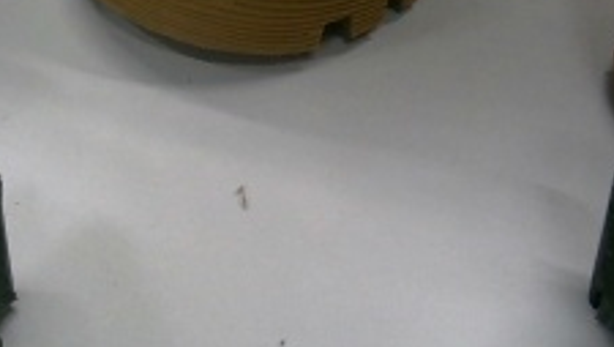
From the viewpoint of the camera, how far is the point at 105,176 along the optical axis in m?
0.109

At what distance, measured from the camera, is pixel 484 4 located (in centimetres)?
15.5

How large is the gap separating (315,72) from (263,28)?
18 millimetres

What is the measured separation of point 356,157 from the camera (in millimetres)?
118

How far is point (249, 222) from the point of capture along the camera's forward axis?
10.6cm

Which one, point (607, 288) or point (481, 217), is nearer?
point (607, 288)

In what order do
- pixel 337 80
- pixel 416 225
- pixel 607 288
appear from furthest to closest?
pixel 337 80, pixel 416 225, pixel 607 288

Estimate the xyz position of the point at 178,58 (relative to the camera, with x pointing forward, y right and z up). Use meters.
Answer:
(0.133, -0.030, 0.026)

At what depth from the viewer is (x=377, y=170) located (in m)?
0.116

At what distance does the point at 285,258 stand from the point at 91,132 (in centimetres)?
4.8

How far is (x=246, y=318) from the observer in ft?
0.308

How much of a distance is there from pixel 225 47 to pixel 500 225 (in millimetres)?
64

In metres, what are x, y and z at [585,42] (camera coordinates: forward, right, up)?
(0.147, 0.066, 0.031)

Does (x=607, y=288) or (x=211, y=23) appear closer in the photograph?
(x=607, y=288)

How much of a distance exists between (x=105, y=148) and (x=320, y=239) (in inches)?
1.81

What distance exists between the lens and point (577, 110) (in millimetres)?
131

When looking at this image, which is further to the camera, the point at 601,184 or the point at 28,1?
the point at 28,1

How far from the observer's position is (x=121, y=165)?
0.112m

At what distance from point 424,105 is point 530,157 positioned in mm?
23

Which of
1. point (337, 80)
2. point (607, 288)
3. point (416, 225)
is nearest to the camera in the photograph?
point (607, 288)

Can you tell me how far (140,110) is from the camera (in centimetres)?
12.1

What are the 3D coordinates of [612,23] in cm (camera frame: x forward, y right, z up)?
(15.3, 7.5, 3.7)

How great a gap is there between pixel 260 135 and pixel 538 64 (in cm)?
6.8
